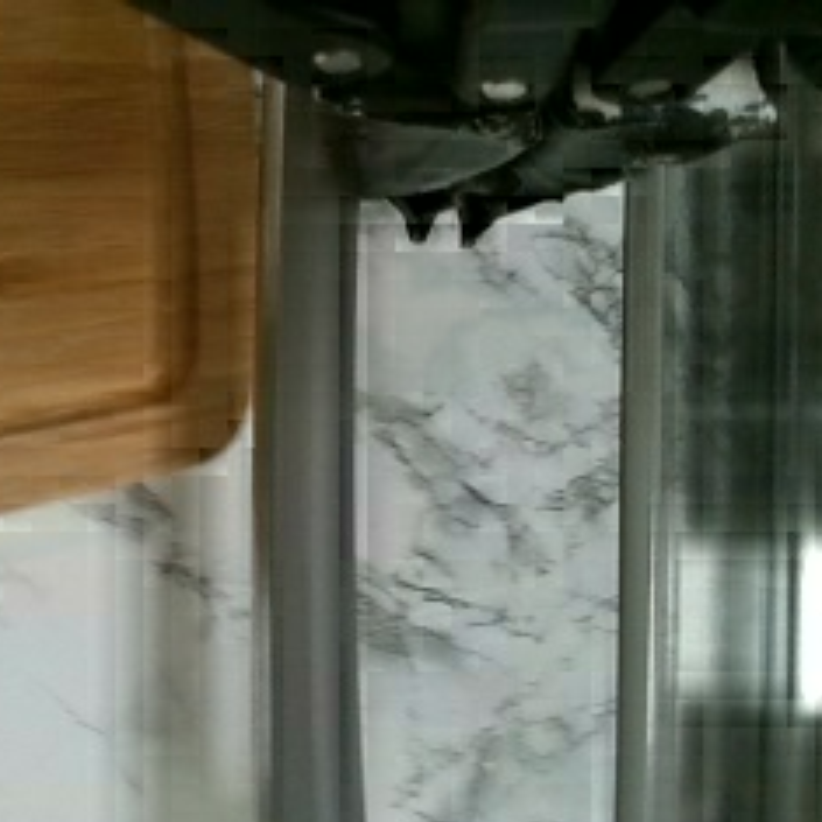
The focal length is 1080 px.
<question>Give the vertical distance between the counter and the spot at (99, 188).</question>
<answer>0.8 in</answer>
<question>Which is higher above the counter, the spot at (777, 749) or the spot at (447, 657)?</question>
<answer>the spot at (777, 749)</answer>
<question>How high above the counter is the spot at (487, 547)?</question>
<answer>0.0 in</answer>
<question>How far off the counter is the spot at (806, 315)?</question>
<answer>1.6 in</answer>
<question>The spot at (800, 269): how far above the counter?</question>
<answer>1.5 in</answer>
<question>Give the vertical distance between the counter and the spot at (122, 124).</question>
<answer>0.8 in</answer>
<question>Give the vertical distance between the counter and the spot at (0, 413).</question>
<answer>0.8 in</answer>
